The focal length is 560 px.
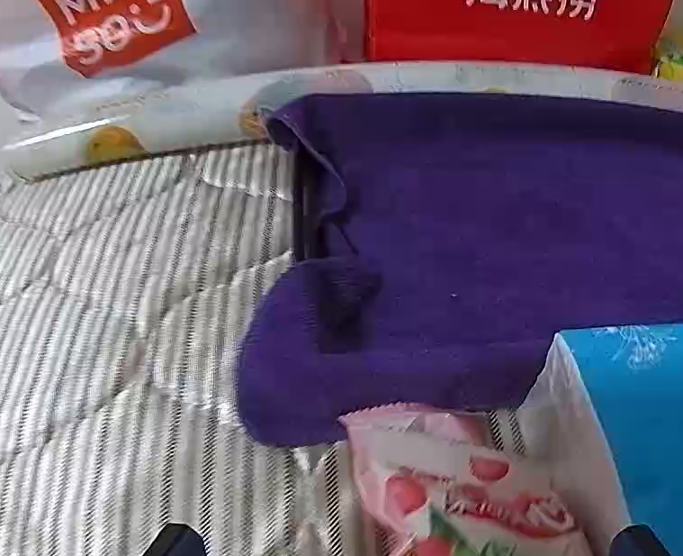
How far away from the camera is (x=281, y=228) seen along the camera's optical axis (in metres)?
0.294

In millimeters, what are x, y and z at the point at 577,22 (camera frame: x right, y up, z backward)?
(164, 196, -353)

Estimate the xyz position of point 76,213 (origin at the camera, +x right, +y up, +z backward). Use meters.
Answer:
(-0.167, 0.046, -0.321)

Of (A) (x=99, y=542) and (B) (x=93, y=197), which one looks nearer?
(A) (x=99, y=542)

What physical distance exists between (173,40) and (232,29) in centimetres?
3.8

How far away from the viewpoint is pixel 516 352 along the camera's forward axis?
7.09 inches

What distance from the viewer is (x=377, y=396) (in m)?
0.183

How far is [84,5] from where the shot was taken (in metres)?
0.302

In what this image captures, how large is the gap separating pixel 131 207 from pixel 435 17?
0.240 meters

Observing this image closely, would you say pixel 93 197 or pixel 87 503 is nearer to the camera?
pixel 87 503

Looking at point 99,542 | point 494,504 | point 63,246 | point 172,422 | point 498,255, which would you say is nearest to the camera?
point 494,504

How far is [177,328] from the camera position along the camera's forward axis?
24.7 centimetres

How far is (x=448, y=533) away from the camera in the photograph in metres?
0.118

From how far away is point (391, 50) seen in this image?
381 millimetres

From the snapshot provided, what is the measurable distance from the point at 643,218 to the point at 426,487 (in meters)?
0.236

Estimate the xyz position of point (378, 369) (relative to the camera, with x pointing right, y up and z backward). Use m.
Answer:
(0.012, -0.030, -0.179)

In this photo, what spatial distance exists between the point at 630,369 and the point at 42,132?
0.369 meters

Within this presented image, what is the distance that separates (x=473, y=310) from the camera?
9.40 inches

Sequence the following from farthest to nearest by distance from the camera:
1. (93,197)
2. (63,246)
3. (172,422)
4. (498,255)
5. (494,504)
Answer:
(93,197)
(63,246)
(498,255)
(172,422)
(494,504)

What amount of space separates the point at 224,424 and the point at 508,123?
0.813ft

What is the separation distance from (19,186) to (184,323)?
215mm

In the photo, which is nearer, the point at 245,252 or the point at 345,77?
the point at 245,252

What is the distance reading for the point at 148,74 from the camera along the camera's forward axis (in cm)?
33.7
